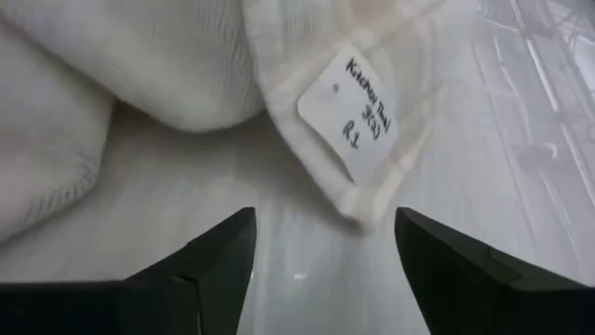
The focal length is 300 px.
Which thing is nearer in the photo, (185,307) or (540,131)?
(185,307)

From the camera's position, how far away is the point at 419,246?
87 mm

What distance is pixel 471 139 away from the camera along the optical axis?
17.8 cm

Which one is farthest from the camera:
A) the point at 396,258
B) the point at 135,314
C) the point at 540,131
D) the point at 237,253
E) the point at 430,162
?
the point at 540,131

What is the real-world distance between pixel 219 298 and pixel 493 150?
17.9 cm

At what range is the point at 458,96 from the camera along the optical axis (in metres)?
0.19

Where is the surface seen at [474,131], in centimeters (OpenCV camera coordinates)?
(10.7, -2.3, 18.2)

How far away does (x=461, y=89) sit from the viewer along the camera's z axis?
0.20 m

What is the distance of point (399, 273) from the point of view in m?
0.13

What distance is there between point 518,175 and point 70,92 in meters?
0.23

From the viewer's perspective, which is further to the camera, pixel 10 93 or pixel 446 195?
pixel 446 195

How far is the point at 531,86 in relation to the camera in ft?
0.74

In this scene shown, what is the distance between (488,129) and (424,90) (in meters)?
0.05

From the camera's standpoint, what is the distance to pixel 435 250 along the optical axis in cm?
7.9

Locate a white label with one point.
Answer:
[358, 107]

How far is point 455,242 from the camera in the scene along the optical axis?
0.08m

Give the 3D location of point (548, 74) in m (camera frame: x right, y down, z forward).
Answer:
(0.202, -0.076, 0.240)

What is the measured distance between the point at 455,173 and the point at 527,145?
0.07 metres
